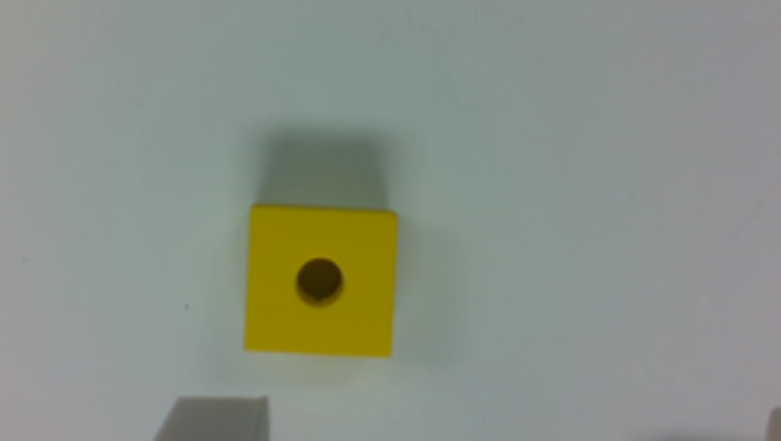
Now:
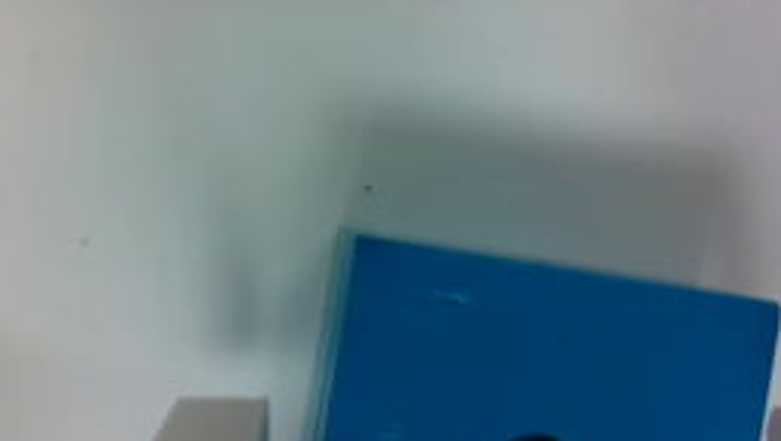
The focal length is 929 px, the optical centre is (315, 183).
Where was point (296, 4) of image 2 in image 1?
[613, 391]
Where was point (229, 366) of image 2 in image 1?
out of view
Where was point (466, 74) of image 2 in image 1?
[703, 424]
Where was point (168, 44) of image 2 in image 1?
[550, 413]
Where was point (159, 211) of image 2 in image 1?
out of view
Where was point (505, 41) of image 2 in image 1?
[723, 406]
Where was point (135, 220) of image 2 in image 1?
out of view
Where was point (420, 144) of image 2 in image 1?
out of view
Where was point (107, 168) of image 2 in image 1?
out of view
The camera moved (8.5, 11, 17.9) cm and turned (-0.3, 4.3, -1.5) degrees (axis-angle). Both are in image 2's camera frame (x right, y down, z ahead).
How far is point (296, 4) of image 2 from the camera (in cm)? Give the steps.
Match in image 1: (613, 391)
Lens distortion: small
Corrected for the turn = (613, 391) rotated by (0.3, -4.3, 1.5) degrees = (532, 388)
Parallax in y = 388 - 4 = 384 px
Pixels from centre = 388 - 183 = 205 px
Depth = (focal length × move down - pixels from centre × move ahead) / parallax = (929 × 11 - 205 × 17.9) / 384 = (10219 - 3669.5) / 384 = 6549.5 / 384 = 17.1 cm
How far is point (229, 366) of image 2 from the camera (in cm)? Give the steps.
Match in image 1: out of view, so can't triangulate
Depth ≈ 17.4 cm
